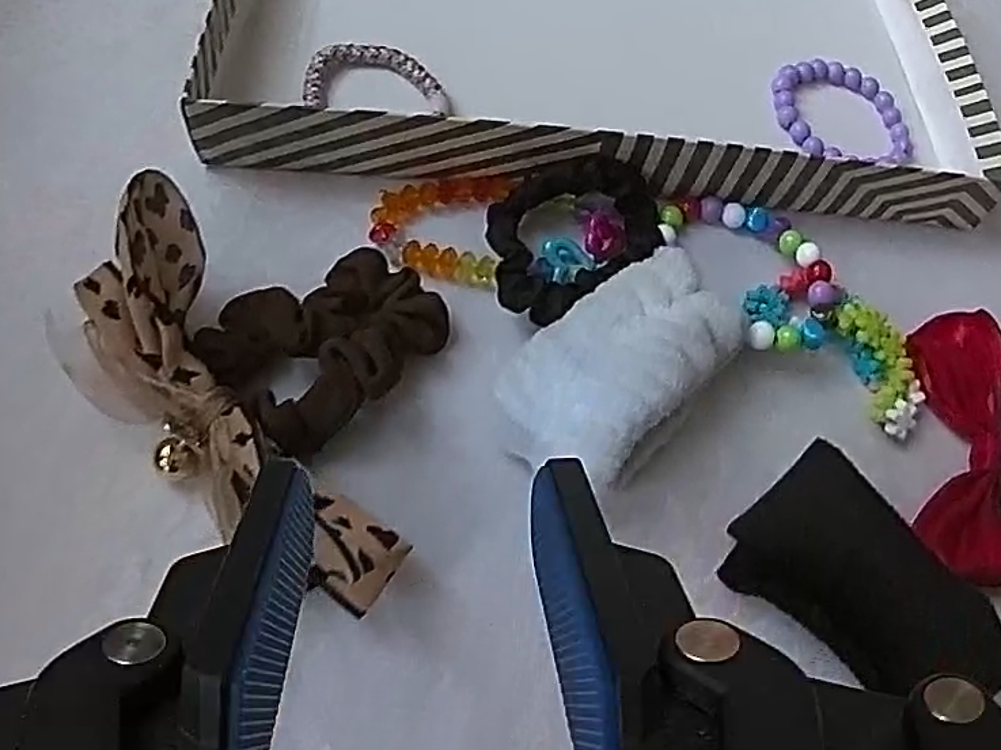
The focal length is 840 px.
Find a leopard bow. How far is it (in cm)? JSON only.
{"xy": [133, 305], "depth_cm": 24.1}
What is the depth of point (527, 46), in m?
0.342
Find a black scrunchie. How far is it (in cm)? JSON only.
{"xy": [526, 292], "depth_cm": 26.4}
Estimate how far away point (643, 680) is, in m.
0.074
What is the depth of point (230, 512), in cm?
22.8
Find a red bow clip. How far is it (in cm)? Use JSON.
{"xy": [985, 385], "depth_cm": 25.3}
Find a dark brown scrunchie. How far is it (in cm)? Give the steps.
Location: (374, 317)
Endpoints: (242, 402), (404, 267)
Size in pixels = sqrt((404 - 242)**2 + (402 - 267)**2) = 211 px
Actual size ~ 6.6 cm
Distance from the camera = focal length * actual size / size in pixels = 840 * 6.6 / 211 = 26.3 cm
